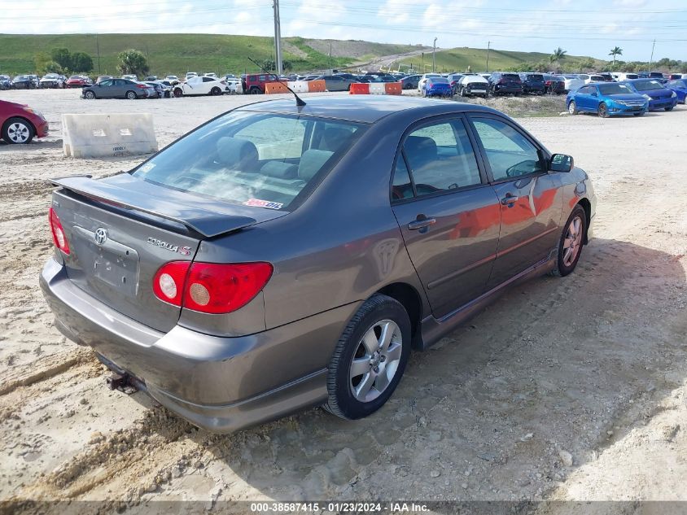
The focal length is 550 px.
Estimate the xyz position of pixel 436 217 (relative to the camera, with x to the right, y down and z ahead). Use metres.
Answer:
(0.57, -0.24, 3.36)

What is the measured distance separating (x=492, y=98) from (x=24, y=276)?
31.4 metres

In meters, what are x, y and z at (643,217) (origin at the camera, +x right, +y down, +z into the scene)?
(4.03, -0.54, 7.44)

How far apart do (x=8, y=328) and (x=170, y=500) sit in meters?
2.29

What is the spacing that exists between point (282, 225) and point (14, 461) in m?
1.79

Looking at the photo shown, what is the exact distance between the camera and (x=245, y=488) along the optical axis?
2.65 meters

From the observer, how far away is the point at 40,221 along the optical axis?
6620 millimetres

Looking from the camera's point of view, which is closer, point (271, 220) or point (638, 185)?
point (271, 220)

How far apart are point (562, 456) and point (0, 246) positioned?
18.5 ft

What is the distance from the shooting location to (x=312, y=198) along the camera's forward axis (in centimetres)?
279

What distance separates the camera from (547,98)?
1314 inches

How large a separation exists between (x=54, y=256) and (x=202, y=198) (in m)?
1.10

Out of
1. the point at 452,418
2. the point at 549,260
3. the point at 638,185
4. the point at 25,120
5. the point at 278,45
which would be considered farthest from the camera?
the point at 278,45

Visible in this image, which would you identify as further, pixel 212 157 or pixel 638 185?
pixel 638 185

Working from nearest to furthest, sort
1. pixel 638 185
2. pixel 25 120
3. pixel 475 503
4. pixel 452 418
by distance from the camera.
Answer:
pixel 475 503, pixel 452 418, pixel 638 185, pixel 25 120

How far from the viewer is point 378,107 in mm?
3562

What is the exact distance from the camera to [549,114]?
27118 millimetres

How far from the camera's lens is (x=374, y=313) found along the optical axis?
2963 mm

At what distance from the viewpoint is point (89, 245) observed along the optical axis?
9.42ft

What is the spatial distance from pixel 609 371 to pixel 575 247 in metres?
1.97

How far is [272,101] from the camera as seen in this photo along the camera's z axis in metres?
4.15

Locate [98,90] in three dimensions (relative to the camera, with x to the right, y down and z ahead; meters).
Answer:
(-16.61, -11.29, 37.54)
